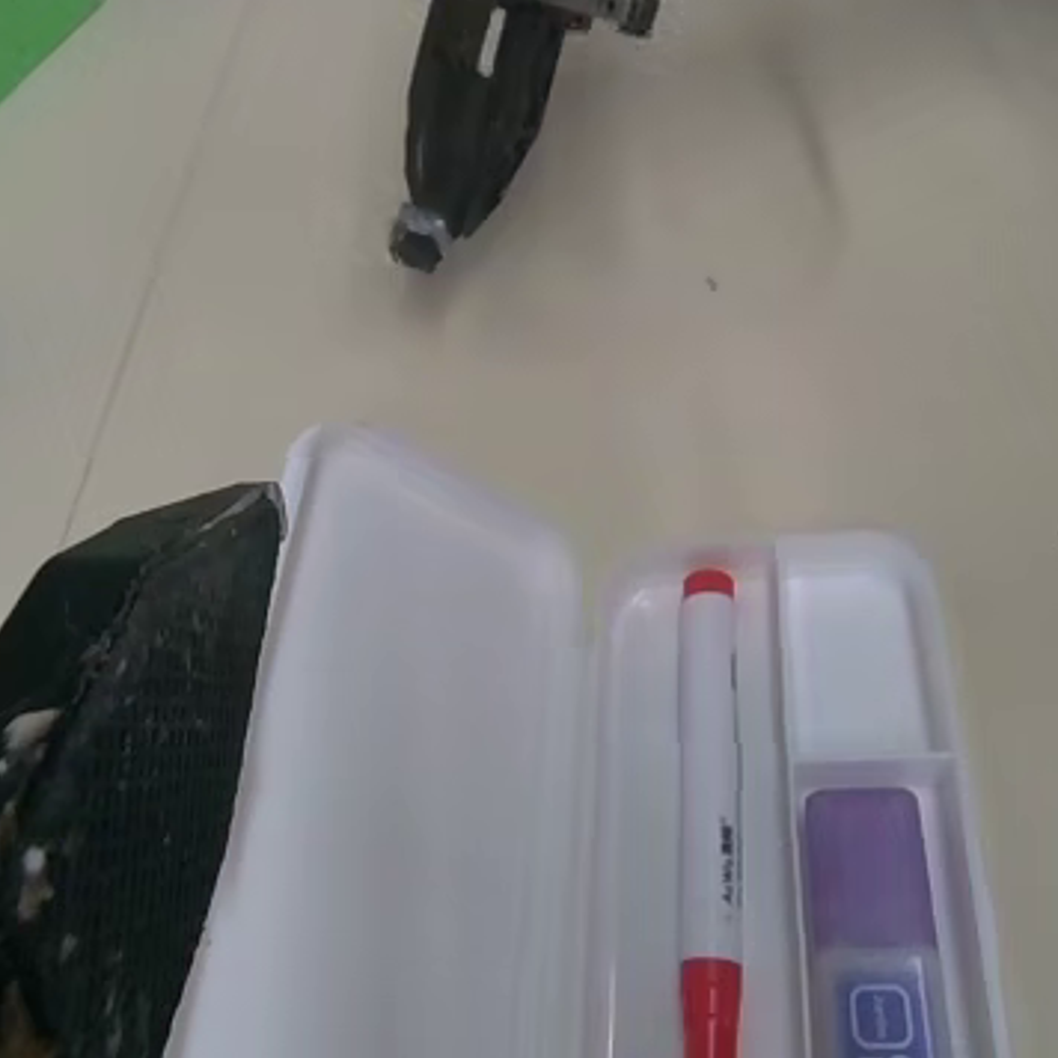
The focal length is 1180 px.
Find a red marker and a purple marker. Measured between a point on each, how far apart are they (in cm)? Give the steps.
Red marker: at (711, 729), depth ≈ 28.0 cm
Purple marker: at (881, 1056), depth ≈ 22.6 cm
Offset in the image plane ≈ 5.7 cm
Depth offset = 28.0 - 22.6 = 5.4 cm
Total distance = √(offset in the image plane² + depth offset²) = √(5.7² + 5.4²) = 7.9 cm
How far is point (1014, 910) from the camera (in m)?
0.25
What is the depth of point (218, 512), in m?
0.09
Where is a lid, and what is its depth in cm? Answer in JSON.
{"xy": [387, 973], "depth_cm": 22.5}
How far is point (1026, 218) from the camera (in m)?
0.37
